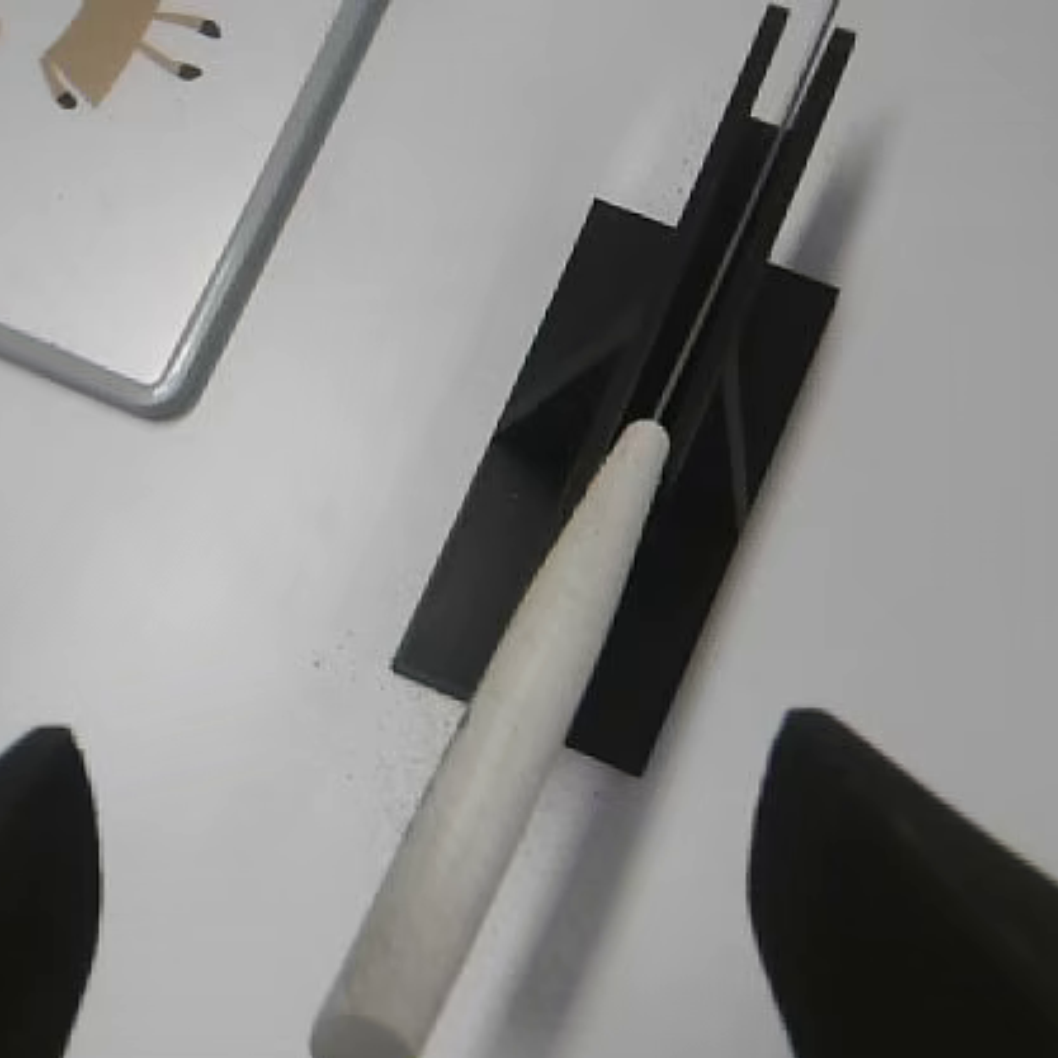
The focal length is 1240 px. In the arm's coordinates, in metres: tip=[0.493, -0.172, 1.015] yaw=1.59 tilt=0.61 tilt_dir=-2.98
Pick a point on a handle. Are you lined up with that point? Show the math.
Handle: pixel (501, 764)
Spot straight below the gripper: (472, 807)
Offset right in the picture: about 0.005 m
Offset up in the picture: about 0.007 m
Picture right, in the arm's axes = (cos(yaw), sin(yaw)) = (cos(1.59), sin(1.59)) = (-0.019, 1.000)
Picture up, in the arm's axes = (-sin(yaw), cos(yaw)) = (-1.000, -0.019)
Move = offset right * picture right + offset up * picture up = 0.005 * (-0.019, 1.000) + 0.007 * (-1.000, -0.019) = (-0.007, 0.005) m
Goal = tip + move = (0.493, -0.172) + (-0.007, 0.005) = (0.486, -0.167) m
Length of the move = sqrt((-0.007)^2 + 0.005^2) = 0.009 m
Lined up (within 0.02 m)? 0.009 < 0.02, so yes
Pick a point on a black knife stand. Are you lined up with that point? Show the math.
Black knife stand: pixel (726, 529)
Spot straight below the gripper: (472, 807)
Offset right in the picture: about 0.066 m
Offset up in the picture: about 0.075 m
Picture right, in the arm's axes = (cos(yaw), sin(yaw)) = (cos(1.59), sin(1.59)) = (-0.019, 1.000)
Picture up, in the arm's axes = (-sin(yaw), cos(yaw)) = (-1.000, -0.019)
Move = offset right * picture right + offset up * picture up = 0.066 * (-0.019, 1.000) + 0.075 * (-1.000, -0.019) = (-0.076, 0.065) m
Goal = tip + move = (0.493, -0.172) + (-0.076, 0.065) = (0.417, -0.107) m
Length of the move = sqrt((-0.076)^2 + 0.065^2) = 0.100 m
Lined up (within 0.02 m)? 0.100 >= 0.02, so no
